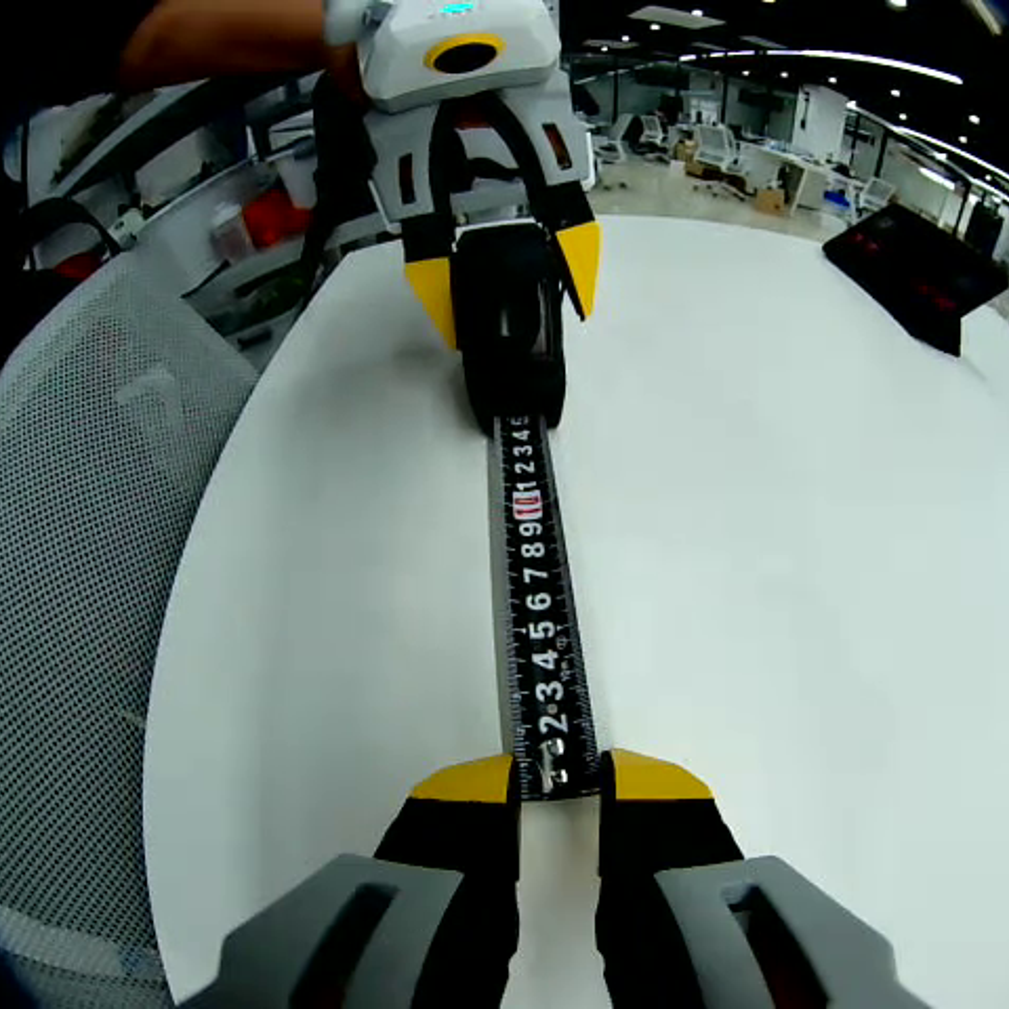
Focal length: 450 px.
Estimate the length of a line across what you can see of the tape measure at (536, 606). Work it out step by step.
Physical span ≈ 2.4 cm
Edge pixels: (500, 613), (572, 601)
Span in pixels = √((572 - 500)² + (613 - 601)²) = 73 px
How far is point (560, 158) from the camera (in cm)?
14.9
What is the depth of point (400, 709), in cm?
13.4
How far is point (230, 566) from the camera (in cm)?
16.7
